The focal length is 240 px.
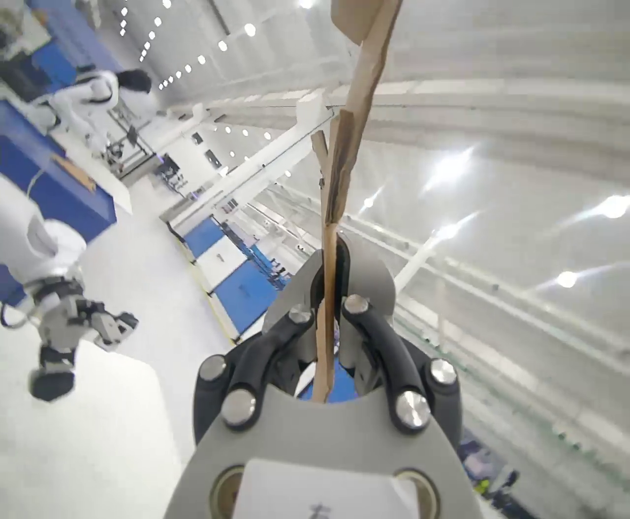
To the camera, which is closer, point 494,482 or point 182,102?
point 494,482

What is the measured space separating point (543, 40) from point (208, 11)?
16.976ft

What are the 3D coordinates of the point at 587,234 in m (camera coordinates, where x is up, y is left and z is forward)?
(0.148, -3.304, 2.822)

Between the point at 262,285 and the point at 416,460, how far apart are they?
15.271 ft

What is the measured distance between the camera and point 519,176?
3128mm

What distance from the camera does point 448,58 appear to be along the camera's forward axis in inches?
125.06

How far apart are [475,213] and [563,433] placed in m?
4.355

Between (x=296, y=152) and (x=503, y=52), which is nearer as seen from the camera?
(x=503, y=52)

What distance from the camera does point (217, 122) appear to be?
253.24 inches

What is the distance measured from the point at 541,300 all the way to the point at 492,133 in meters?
2.688

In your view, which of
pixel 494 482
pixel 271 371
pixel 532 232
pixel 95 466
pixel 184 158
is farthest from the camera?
pixel 184 158

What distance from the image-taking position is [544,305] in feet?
11.806

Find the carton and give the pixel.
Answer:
[344, 147]

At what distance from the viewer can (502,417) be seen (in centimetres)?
444.7

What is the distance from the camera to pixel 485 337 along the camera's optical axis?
4.575 meters

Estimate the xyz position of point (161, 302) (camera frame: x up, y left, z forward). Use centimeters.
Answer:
(-70.8, 206.8, 286.6)

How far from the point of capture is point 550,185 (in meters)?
2.927

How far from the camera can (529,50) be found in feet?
8.630
